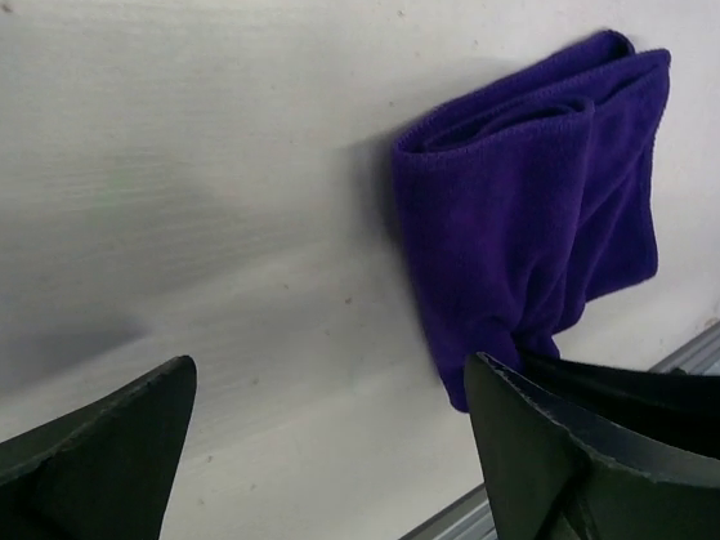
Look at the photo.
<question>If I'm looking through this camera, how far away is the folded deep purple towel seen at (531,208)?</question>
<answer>Roughly 200 mm from the viewpoint.</answer>
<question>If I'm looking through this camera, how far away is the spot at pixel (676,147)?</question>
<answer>Roughly 360 mm from the viewpoint.</answer>
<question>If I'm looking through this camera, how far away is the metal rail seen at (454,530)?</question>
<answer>Roughly 362 mm from the viewpoint.</answer>
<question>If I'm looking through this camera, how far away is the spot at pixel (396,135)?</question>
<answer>Roughly 196 mm from the viewpoint.</answer>
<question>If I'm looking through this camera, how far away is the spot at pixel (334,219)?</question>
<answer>Roughly 192 mm from the viewpoint.</answer>
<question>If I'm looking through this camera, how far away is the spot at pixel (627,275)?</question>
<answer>Roughly 316 mm from the viewpoint.</answer>
